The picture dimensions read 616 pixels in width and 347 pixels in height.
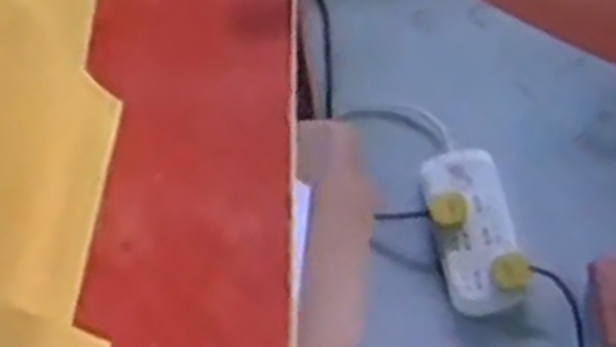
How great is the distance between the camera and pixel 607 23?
0.363m

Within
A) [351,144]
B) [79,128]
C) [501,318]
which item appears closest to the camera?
[79,128]

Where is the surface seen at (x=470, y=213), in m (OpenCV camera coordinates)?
(0.206, 0.050, 1.410)

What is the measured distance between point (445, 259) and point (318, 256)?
0.554 m

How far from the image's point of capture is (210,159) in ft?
1.806

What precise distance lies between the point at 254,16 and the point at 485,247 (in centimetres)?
89.0

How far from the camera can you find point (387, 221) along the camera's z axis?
4.614ft

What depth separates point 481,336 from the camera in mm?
1396

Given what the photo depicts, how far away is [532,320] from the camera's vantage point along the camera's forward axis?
4.555ft

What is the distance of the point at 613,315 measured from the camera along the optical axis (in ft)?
4.027

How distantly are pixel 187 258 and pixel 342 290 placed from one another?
13.92 inches

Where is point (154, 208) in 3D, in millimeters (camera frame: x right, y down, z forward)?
(-74, 17, 549)

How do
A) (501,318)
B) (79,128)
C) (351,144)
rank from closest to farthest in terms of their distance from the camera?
1. (79,128)
2. (351,144)
3. (501,318)

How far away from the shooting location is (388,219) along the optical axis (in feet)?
4.617

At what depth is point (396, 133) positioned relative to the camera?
147.5 cm

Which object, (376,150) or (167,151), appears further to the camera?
(376,150)

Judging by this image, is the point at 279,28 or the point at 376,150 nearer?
the point at 279,28

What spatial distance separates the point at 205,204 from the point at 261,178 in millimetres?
30

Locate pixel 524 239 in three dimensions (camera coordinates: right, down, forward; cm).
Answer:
(27.3, 8.3, 140.5)

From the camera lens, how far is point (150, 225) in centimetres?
54.7

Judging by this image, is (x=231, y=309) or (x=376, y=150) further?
(x=376, y=150)

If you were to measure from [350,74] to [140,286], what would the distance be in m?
0.950

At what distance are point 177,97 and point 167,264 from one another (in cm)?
8.3
